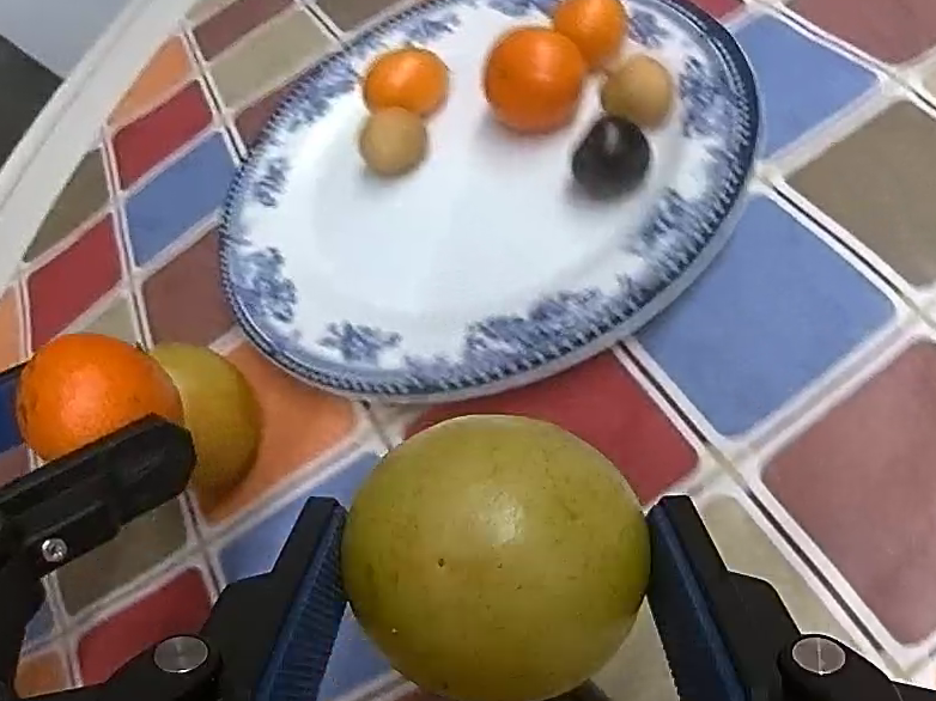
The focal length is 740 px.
Prompt: If I tell someone to run a cable straight from the camera to one object, which needs less cable, the dark round fruit at [615, 152] or the green round fruit at [496, 558]?
Response: The green round fruit

Prompt: With two side-by-side cameras at this spot, which would have the smaller pixel offset between views: the dark round fruit at [615, 152] or the orange at [83, 385]?
Response: The dark round fruit

Prompt: Horizontally speaking, is the green round fruit at [496, 558] between the orange at [83, 385] and the left edge of the image?
Response: No

